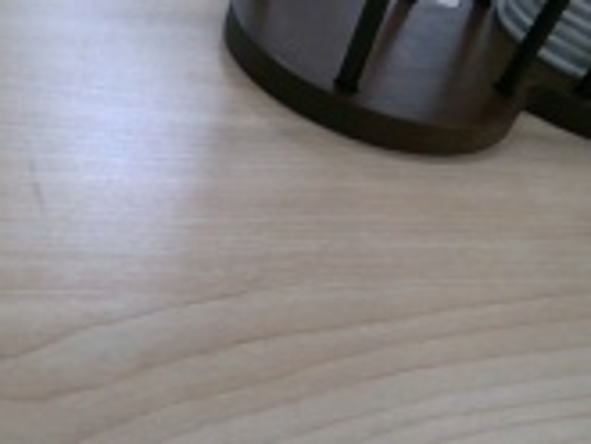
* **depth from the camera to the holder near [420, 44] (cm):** 29.3
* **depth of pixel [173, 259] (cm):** 18.2
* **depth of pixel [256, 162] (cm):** 22.4
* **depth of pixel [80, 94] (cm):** 22.1
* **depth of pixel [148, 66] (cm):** 24.5
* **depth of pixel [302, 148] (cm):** 23.7
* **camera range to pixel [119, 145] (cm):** 20.9
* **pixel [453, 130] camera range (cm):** 25.4
